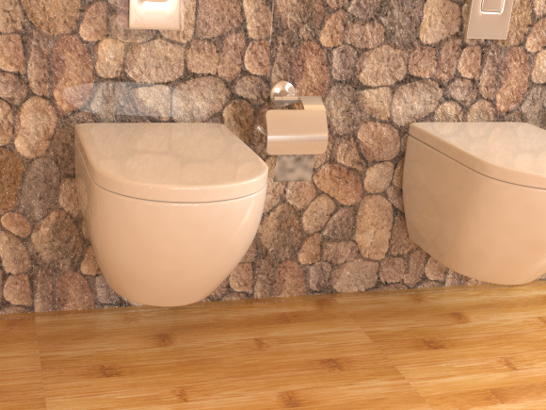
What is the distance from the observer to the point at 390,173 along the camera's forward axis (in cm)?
230

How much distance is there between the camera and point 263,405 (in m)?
1.81

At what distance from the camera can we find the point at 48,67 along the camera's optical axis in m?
1.92

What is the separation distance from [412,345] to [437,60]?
0.74m

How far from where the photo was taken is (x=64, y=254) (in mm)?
2081

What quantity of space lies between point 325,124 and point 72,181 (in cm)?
63

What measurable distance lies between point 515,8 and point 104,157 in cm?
119

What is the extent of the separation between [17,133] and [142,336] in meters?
0.58

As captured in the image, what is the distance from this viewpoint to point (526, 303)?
2454mm

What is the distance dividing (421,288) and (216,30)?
98 cm

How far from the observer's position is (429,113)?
2.28 m

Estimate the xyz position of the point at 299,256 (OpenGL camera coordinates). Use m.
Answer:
(0.07, -0.14, -2.30)

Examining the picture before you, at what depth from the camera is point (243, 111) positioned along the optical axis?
2.11 m

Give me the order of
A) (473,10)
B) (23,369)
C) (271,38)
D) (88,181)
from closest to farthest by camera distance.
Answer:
1. (88,181)
2. (23,369)
3. (271,38)
4. (473,10)

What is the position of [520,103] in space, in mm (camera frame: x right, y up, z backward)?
(679, 278, -2353)

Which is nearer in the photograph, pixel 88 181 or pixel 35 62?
pixel 88 181

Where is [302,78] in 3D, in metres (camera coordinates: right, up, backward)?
(0.07, 0.32, -2.13)

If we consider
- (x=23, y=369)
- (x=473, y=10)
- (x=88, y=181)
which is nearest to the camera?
(x=88, y=181)

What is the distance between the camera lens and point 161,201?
5.22 feet

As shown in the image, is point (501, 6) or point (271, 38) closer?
point (271, 38)

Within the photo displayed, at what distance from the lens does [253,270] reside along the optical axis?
89.2 inches

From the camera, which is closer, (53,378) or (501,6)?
(53,378)

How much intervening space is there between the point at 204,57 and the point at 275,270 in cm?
62
